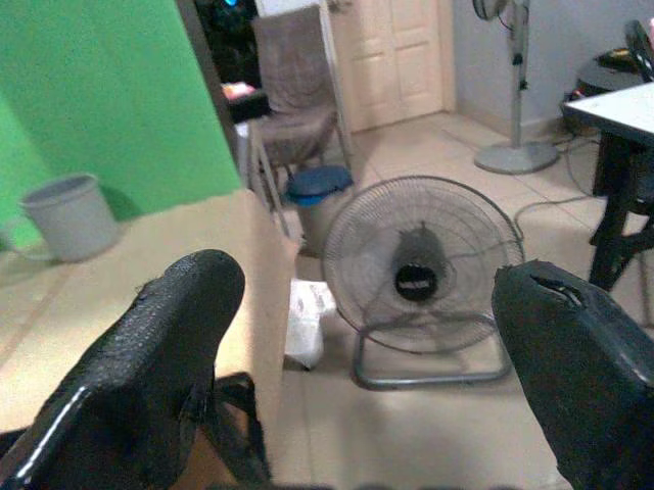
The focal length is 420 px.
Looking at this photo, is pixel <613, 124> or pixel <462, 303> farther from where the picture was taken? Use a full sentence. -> Of pixel <613, 124> and pixel <462, 303>, the one farther from the camera is pixel <462, 303>.
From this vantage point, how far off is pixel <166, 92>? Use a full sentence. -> The range from the camera to pixel <166, 92> is 48.0 centimeters.
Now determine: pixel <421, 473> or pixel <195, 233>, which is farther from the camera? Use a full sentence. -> Of the two, pixel <421, 473> and pixel <195, 233>, the farther is pixel <421, 473>.
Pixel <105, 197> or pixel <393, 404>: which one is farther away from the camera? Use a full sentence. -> Of pixel <105, 197> and pixel <393, 404>, the one with the larger depth is pixel <393, 404>.
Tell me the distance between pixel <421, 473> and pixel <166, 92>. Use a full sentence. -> Taking depth into account, pixel <421, 473> and pixel <166, 92> are 82.2 centimeters apart.
